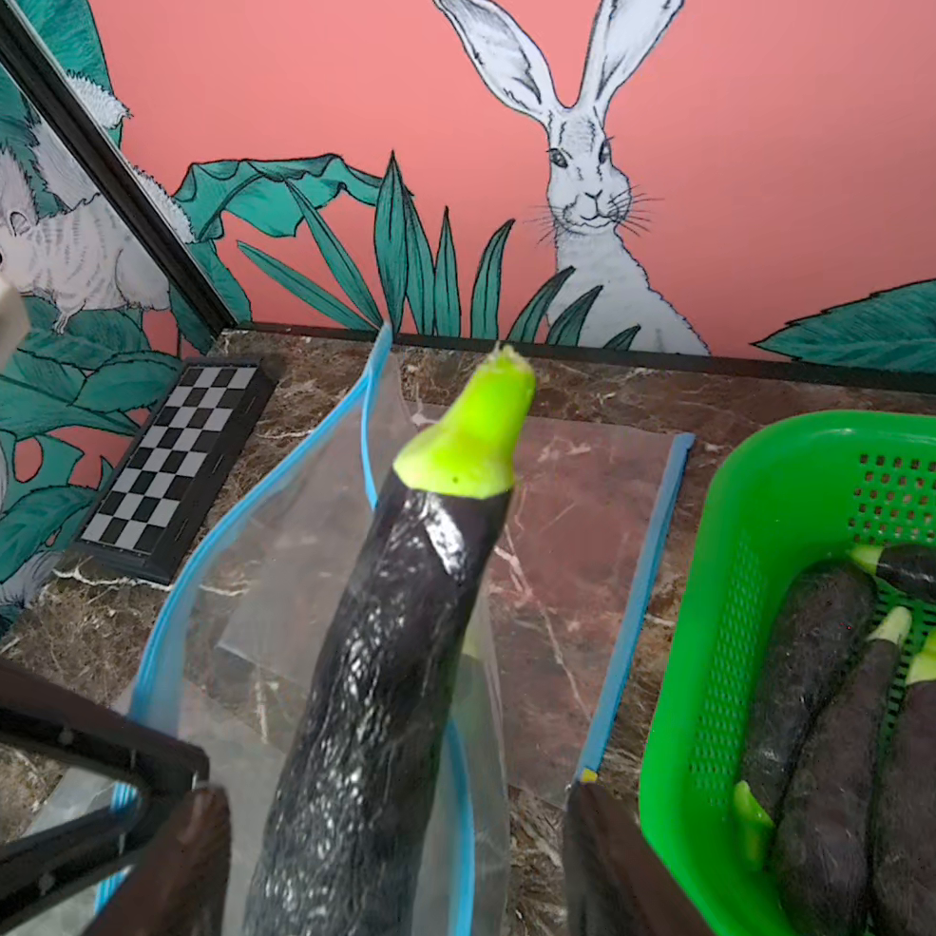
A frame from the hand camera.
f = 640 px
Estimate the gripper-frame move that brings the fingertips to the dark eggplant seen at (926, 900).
Right by 8.9 inches, down by 7.5 inches and forward by 3.9 inches
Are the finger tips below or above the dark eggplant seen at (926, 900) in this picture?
Above
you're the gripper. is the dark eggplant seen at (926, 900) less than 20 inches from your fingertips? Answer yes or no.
Yes
